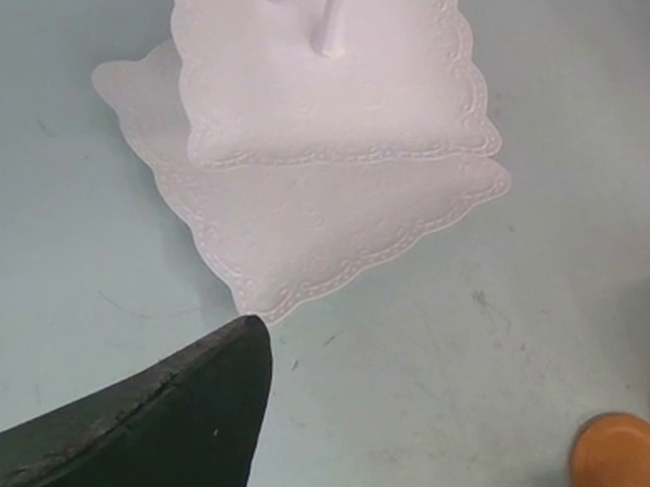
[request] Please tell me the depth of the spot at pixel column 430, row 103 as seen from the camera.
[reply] Relative to the camera, the spot at pixel column 430, row 103 sits at a depth of 47.3 cm.
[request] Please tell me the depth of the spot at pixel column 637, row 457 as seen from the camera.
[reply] Relative to the camera, the spot at pixel column 637, row 457 sits at a depth of 51.5 cm.
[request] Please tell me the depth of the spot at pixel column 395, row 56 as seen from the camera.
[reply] Relative to the camera, the spot at pixel column 395, row 56 sits at a depth of 48.6 cm.
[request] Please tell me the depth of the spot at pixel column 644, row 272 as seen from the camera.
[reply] Relative to the camera, the spot at pixel column 644, row 272 sits at a depth of 58.8 cm.
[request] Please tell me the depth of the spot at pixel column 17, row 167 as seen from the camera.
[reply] Relative to the camera, the spot at pixel column 17, row 167 sits at a depth of 57.6 cm.
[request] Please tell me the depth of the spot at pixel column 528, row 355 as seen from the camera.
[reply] Relative to the camera, the spot at pixel column 528, row 355 sits at a depth of 54.9 cm.
